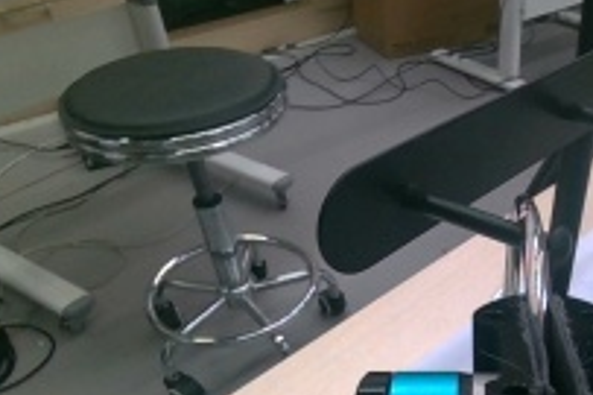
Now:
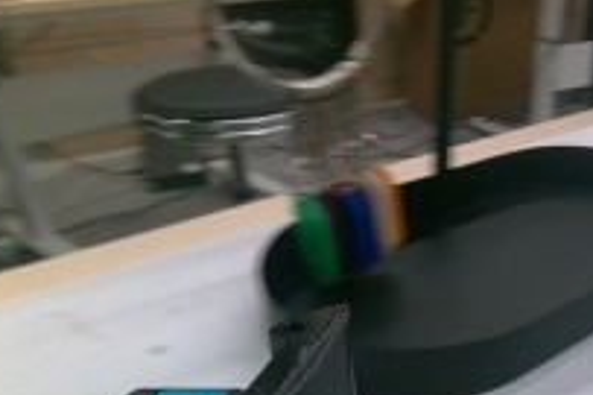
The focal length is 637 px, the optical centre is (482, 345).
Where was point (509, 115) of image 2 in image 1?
[473, 46]
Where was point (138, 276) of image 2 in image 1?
out of view
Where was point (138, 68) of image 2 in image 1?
[52, 37]
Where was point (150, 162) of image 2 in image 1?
[81, 135]
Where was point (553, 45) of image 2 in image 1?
out of view
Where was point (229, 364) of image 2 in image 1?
out of view
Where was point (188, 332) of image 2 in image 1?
out of view
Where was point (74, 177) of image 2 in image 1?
out of view
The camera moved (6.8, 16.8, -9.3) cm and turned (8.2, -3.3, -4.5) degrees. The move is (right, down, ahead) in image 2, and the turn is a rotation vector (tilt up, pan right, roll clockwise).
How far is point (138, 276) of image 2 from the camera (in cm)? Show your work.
Match in image 1: out of view, so can't triangulate
Depth by eye ≈ 35.0 cm
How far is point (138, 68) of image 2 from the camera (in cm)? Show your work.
Match in image 1: (52, 37)
Lens distortion: small
Corrected for the turn = (52, 37) rotated by (-8.2, 3.3, 4.5) degrees = (145, 123)
Shift in y = 123 − 68 = 55 px
Pixels from centre = 123 − 345 = -222 px
Depth = (focal length × move down − pixels from centre × move ahead) / shift = (637 × 16.8 − (-222) × (-9.3)) / 55 = (10701.6 − 2064.6) / 55 = 8637 / 55 = 157.0 cm
